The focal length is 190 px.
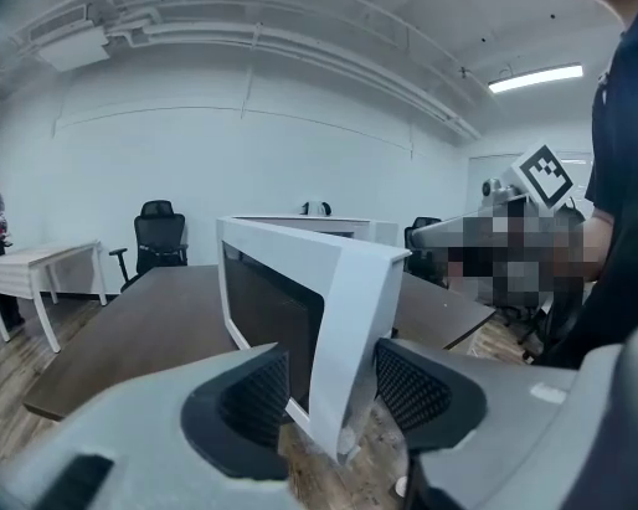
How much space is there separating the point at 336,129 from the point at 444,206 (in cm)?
246.5

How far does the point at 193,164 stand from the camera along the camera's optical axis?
1.638 meters

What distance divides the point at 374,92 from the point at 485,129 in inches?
91.60

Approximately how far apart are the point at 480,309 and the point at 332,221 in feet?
1.906

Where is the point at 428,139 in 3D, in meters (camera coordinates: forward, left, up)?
(2.645, -1.891, 2.016)

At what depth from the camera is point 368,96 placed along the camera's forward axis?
2114 millimetres

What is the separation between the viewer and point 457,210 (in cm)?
324.1

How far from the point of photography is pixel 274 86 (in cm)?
170.6

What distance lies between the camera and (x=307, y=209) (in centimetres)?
204.1

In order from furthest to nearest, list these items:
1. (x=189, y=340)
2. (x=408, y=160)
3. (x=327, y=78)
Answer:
1. (x=408, y=160)
2. (x=327, y=78)
3. (x=189, y=340)

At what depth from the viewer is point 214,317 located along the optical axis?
1.459ft

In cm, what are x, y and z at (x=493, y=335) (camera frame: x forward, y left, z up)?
(129.8, -165.2, -78.3)

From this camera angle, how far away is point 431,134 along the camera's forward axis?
8.690 ft

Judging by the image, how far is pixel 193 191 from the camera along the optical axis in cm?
170.5

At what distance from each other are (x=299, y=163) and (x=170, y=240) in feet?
5.190

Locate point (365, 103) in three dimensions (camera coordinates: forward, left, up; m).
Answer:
(2.127, -0.625, 2.106)

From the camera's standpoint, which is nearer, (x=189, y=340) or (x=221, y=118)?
(x=189, y=340)

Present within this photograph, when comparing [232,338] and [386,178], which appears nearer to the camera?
[232,338]

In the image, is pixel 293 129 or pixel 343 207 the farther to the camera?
pixel 343 207

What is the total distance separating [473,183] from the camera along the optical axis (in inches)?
112.43

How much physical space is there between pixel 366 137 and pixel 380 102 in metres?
0.680

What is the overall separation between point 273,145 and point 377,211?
1.609 m

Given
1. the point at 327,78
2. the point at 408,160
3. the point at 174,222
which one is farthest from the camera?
the point at 408,160
